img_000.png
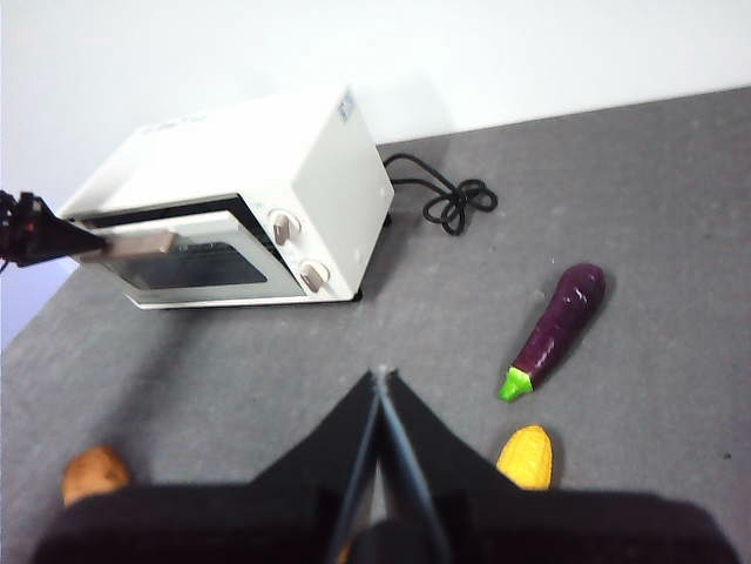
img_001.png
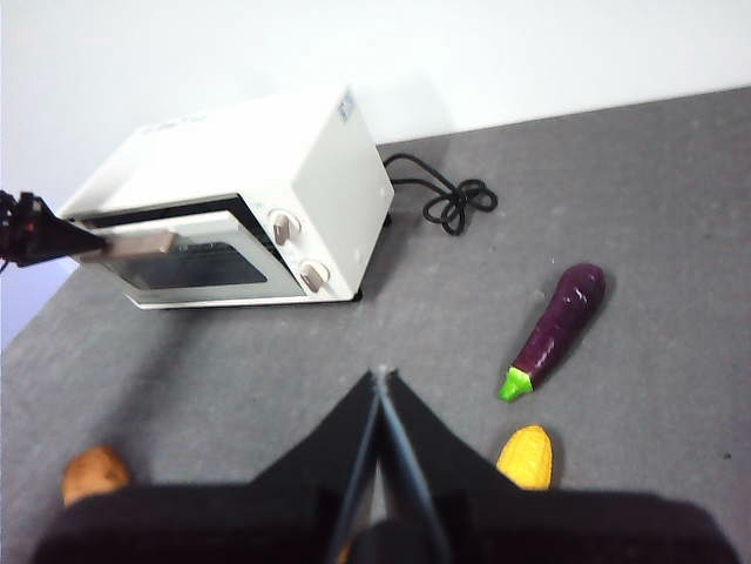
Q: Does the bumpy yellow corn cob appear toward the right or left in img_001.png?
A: right
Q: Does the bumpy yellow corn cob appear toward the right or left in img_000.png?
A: right
